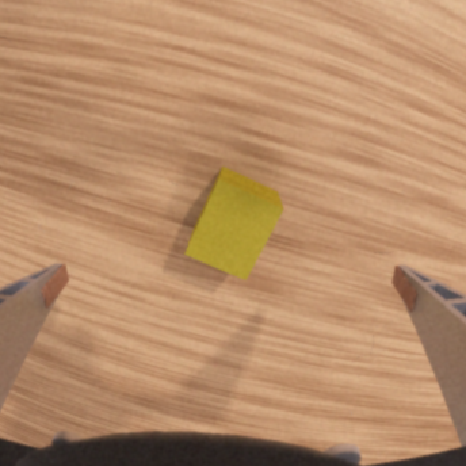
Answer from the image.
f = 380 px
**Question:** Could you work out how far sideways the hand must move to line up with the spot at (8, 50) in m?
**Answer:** Left by 0.120 m

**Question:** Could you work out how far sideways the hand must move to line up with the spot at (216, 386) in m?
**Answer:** Left by 0.011 m

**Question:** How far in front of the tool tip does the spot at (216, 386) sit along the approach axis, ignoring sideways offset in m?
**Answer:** 0.069 m

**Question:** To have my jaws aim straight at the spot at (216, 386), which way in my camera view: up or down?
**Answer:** Down

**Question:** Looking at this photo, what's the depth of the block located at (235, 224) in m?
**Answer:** 0.159 m

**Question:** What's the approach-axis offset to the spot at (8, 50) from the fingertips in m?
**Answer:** 0.077 m

